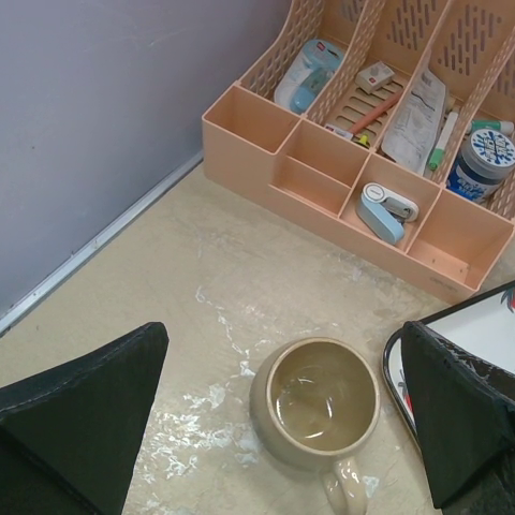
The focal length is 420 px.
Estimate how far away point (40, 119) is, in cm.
34.2
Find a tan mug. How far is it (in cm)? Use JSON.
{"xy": [313, 391], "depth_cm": 37.6}
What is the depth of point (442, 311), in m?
0.435
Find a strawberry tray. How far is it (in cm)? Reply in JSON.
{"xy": [495, 326], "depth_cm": 45.4}
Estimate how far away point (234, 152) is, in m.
0.426
